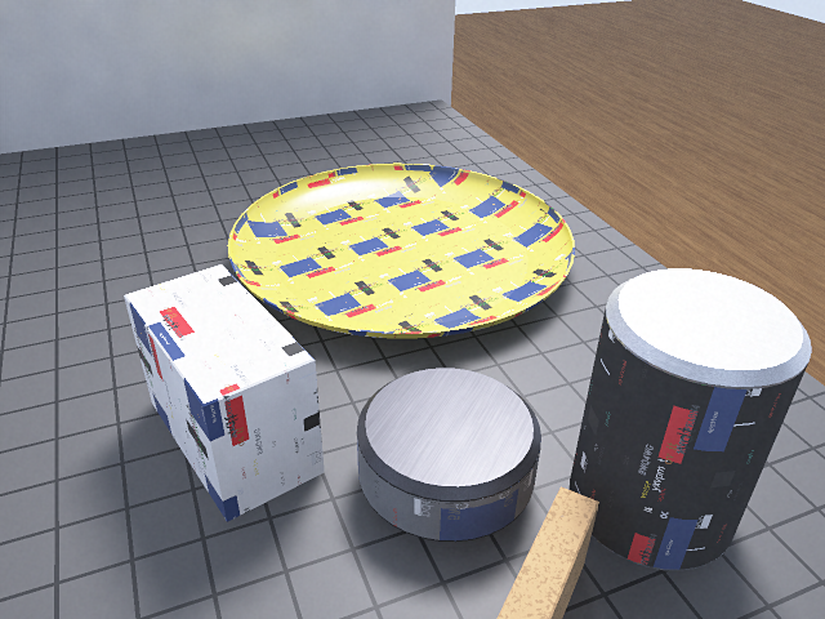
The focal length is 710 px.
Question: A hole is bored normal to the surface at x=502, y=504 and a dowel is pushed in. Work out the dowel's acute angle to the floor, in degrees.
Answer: 0

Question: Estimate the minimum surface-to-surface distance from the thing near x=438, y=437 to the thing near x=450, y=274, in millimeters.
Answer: 47

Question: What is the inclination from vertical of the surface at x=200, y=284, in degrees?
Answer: 90

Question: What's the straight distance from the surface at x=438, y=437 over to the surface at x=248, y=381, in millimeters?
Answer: 88

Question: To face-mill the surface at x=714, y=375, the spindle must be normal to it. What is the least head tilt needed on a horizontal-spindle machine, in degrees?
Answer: 45

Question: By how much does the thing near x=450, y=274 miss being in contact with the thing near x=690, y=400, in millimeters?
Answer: 99

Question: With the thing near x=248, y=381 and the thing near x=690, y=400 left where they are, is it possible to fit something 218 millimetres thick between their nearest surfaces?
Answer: no

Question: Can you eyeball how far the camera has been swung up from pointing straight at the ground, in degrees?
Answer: 55

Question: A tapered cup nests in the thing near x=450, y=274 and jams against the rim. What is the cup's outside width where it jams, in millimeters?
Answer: 241

